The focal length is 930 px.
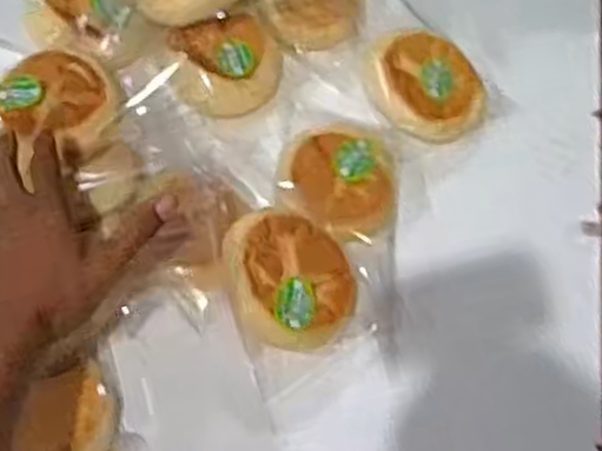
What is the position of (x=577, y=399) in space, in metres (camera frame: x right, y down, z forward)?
(0.202, 0.128, 0.702)

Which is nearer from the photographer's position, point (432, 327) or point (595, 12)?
point (432, 327)

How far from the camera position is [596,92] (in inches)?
32.63

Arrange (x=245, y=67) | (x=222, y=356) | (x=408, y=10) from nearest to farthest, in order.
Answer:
(x=222, y=356), (x=245, y=67), (x=408, y=10)

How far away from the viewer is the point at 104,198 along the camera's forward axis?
0.687 metres

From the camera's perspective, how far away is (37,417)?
0.614 meters

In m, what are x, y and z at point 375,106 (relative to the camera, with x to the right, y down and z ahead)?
(0.061, -0.099, 0.775)

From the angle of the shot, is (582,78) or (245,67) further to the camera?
(582,78)

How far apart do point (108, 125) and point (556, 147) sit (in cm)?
37.6

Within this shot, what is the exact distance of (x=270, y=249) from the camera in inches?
26.19

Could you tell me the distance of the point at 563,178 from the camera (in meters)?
0.791

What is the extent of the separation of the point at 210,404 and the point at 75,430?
0.322 ft

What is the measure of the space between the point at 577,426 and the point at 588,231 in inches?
6.49

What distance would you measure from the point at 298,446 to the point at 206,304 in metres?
0.121

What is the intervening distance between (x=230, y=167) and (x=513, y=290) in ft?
0.797

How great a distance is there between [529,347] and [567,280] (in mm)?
67

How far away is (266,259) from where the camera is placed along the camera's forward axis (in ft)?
2.180

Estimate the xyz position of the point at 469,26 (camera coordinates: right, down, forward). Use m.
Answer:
(0.150, -0.179, 0.843)

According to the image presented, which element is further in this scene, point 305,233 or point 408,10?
point 408,10

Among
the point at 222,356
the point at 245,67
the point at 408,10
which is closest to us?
the point at 222,356

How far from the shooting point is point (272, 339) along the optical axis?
67.7 centimetres

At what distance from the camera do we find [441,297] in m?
0.730

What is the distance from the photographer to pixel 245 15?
77.1cm
